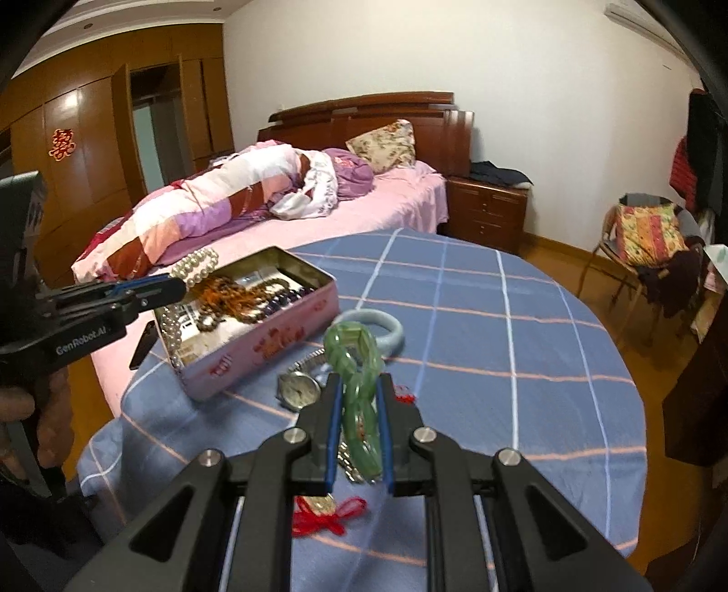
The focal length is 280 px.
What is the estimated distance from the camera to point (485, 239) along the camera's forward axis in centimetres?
160.1

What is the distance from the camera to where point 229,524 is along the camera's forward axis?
5.1 centimetres

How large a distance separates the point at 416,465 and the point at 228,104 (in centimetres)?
371.0

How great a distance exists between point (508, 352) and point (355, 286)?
0.211 metres

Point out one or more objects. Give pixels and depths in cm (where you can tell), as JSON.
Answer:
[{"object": "tin", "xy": [273, 337], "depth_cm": 26.7}, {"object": "blue checked tablecloth", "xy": [501, 342], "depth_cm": 26.7}, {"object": "wristwatch", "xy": [298, 390], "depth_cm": 22.6}, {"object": "green jade bracelet", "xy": [357, 364]}, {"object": "red knot charm", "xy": [326, 512], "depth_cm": 15.2}]

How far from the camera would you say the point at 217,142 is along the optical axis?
8.152 ft

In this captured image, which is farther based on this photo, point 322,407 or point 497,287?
point 497,287

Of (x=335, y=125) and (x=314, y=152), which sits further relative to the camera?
(x=335, y=125)

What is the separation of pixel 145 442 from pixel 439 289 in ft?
1.227

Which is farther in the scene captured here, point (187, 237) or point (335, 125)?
point (335, 125)

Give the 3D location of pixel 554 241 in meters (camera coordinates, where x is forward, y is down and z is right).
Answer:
(1.650, -0.523, 1.491)

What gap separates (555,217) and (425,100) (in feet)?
4.085

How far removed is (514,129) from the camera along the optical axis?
54.20 inches

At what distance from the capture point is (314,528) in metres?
0.141

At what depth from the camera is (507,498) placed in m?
0.047

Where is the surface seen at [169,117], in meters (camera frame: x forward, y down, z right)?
(2.010, -2.150, -2.053)

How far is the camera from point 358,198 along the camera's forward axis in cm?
125.9

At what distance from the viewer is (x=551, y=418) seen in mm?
184
